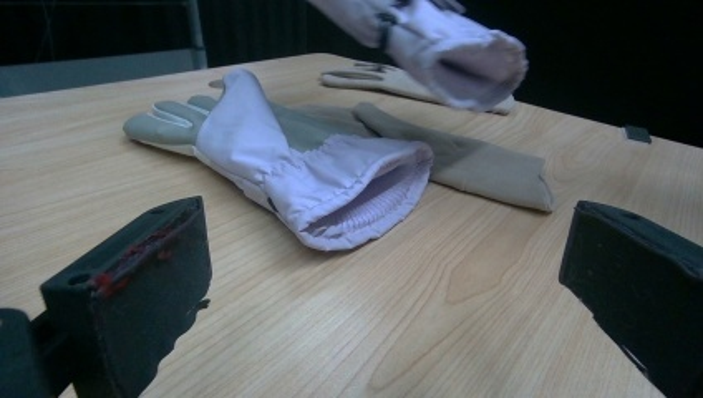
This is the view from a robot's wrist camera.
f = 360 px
The camera sees pixel (327, 95) at a depth of 44.2cm.
The depth at pixel (236, 148) is 22.3cm.
From the camera's viewpoint, the closer of pixel (272, 314) and pixel (72, 246) is pixel (272, 314).
Of pixel (128, 101) and pixel (516, 304), the more distant from the viewpoint is pixel (128, 101).
